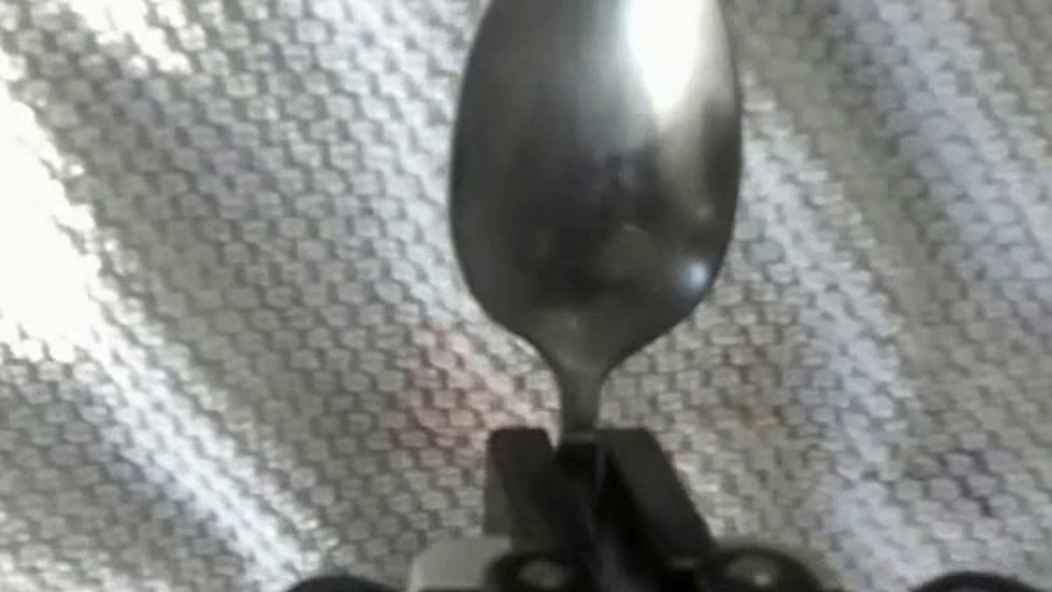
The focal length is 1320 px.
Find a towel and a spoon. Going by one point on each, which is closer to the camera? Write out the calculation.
Towel: at (260, 181), depth: about 19.6 cm
Spoon: at (596, 118), depth: about 15.2 cm
Compare the depths: 15.2 < 19.6
Closer to the camera: spoon
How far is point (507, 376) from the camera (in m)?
0.211
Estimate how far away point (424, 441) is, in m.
0.213
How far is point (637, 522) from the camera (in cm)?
14.3
